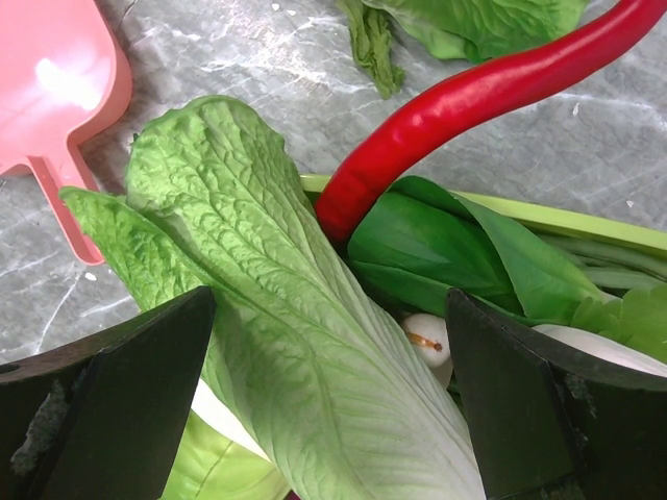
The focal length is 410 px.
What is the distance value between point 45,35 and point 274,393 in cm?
27.8

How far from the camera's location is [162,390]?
109 millimetres

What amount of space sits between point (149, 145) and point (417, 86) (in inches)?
7.25

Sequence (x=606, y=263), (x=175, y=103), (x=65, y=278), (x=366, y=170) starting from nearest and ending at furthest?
(x=366, y=170)
(x=606, y=263)
(x=175, y=103)
(x=65, y=278)

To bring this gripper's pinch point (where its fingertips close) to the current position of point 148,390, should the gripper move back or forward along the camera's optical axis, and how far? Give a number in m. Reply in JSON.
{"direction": "back", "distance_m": 0.047}

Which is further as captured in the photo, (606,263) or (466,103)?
(606,263)

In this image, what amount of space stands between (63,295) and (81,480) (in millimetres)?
270

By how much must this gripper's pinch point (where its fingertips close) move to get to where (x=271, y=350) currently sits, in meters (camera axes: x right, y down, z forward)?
(-0.019, 0.018, -0.004)

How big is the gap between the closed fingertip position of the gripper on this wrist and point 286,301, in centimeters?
1.5

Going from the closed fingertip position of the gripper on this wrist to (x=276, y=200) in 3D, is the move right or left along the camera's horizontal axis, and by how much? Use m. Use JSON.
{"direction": "left", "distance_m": 0.019}

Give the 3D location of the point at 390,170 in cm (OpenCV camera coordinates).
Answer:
(2.0, -3.2, 16.9)

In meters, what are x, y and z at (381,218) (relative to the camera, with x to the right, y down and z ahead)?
(0.017, -0.013, 0.175)

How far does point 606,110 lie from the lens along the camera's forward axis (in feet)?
0.887

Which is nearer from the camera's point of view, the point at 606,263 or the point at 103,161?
the point at 606,263

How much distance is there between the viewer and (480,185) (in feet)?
0.924

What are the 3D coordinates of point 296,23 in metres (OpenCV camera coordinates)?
(-0.029, -0.144, 0.261)

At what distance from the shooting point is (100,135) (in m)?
0.276

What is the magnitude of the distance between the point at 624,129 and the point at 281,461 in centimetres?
29.2

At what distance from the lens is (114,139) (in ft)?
0.906

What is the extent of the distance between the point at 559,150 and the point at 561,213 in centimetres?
9.5

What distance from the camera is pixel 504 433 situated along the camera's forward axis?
0.094 m

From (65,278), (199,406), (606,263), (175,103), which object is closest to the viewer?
(199,406)

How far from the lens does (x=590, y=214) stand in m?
0.285

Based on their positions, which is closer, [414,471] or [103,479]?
[103,479]

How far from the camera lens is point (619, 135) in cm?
27.4

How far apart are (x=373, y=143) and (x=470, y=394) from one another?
10.1cm

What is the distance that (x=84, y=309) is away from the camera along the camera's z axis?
302 millimetres
